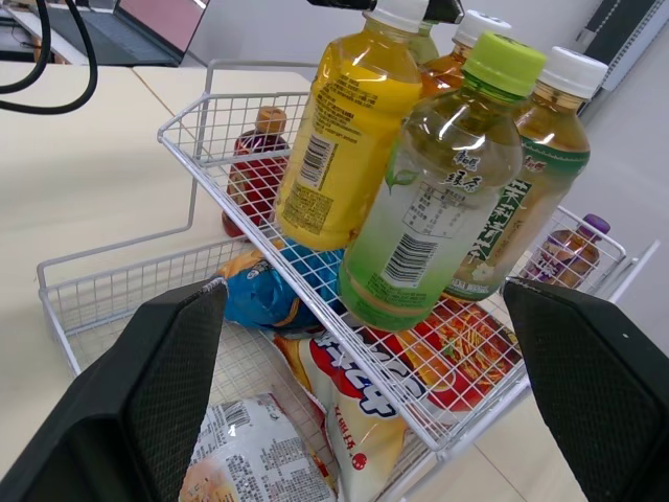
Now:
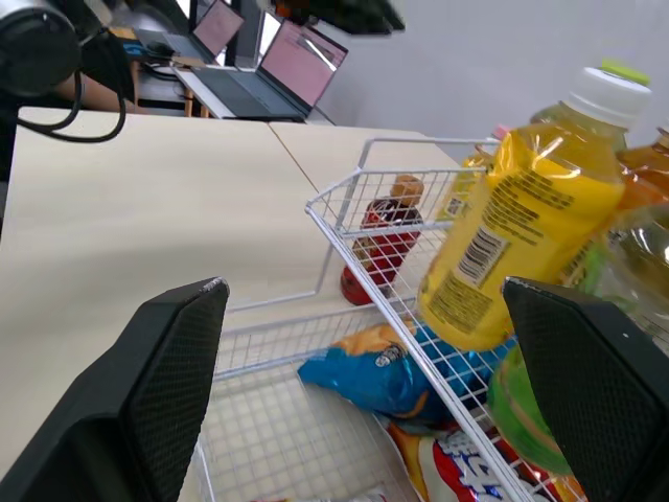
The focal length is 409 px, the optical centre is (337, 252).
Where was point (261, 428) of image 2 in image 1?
hidden
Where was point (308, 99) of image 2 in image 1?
[179, 43]
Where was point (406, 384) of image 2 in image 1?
[276, 291]
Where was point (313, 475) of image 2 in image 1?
hidden
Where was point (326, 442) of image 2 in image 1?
[217, 361]
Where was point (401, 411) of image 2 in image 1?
[279, 319]
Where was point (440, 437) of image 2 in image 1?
[317, 336]
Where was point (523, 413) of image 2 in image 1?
[360, 287]
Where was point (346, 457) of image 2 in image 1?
[237, 370]
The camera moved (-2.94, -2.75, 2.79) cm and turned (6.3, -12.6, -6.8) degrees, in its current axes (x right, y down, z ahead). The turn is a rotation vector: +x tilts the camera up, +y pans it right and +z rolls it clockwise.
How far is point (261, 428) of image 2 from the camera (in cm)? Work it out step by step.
Match in image 1: hidden, so can't triangulate
Depth: about 31.6 cm
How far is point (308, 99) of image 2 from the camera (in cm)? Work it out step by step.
Match in image 1: (179, 43)
Lens distortion: small
Without the rotation = (179, 43) rotated by (-6.3, 12.6, 6.8) degrees = (301, 95)
Disparity in x = 301 - 308 = -7 px, too small to triangulate
Depth: about 119.6 cm
